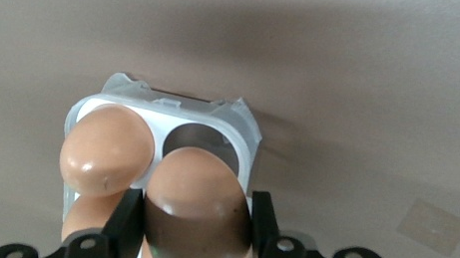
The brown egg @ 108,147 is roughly 45 millimetres across.
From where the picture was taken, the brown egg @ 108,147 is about 181 millimetres away.
